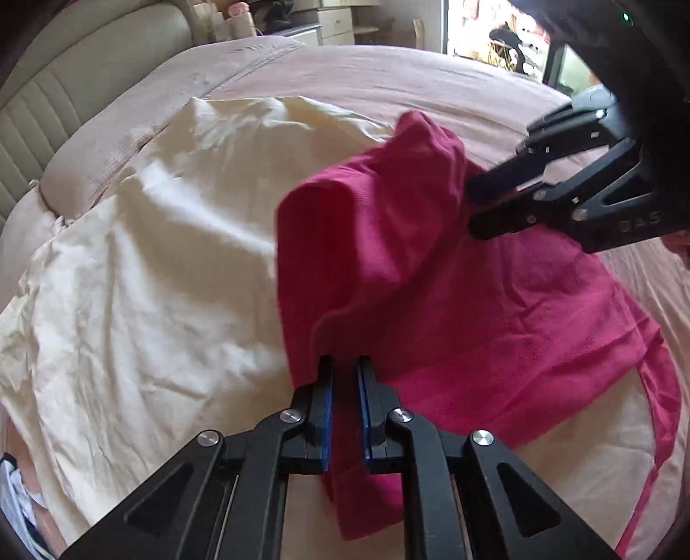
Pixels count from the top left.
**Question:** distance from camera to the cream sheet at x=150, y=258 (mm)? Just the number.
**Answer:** 183

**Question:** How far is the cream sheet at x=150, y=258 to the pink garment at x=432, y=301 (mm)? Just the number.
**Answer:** 217

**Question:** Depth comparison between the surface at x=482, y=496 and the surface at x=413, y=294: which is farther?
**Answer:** surface at x=413, y=294

